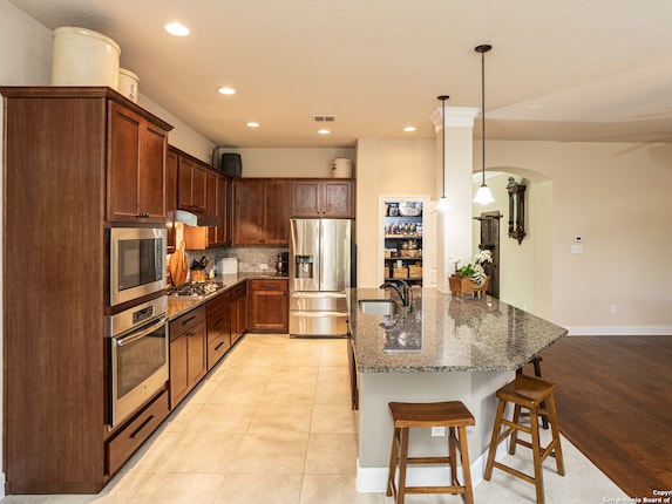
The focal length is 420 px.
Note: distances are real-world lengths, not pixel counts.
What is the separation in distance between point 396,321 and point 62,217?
2.12 meters

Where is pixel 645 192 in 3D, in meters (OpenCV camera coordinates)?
(4.41, -0.84, 6.11)

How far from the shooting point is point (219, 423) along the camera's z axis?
3255 mm

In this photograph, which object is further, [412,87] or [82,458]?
[412,87]

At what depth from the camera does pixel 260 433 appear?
10.2ft

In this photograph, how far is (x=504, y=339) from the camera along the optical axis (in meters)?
2.40

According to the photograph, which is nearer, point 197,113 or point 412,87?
point 412,87

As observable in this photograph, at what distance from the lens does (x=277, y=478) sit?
8.29 feet

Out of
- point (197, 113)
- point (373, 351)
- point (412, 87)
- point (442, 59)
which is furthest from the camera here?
point (197, 113)

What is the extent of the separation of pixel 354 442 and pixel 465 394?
100 cm

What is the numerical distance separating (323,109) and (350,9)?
2000 mm

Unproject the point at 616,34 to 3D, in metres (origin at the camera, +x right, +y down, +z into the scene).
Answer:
(1.80, -1.40, 2.75)

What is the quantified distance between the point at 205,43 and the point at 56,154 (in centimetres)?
125

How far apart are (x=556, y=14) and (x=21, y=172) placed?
3.14 m

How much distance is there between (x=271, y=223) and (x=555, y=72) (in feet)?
13.1

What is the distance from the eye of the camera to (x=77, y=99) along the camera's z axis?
2.22 meters

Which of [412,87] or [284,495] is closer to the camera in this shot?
[284,495]

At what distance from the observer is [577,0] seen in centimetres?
235

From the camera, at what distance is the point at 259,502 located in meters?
2.30

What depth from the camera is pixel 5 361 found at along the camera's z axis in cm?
226

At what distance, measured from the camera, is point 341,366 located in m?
4.65

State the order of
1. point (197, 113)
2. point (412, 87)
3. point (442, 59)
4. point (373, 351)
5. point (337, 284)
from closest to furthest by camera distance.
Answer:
1. point (373, 351)
2. point (442, 59)
3. point (412, 87)
4. point (197, 113)
5. point (337, 284)

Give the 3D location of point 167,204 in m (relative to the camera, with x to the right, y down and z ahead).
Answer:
(-1.24, -0.35, 3.07)
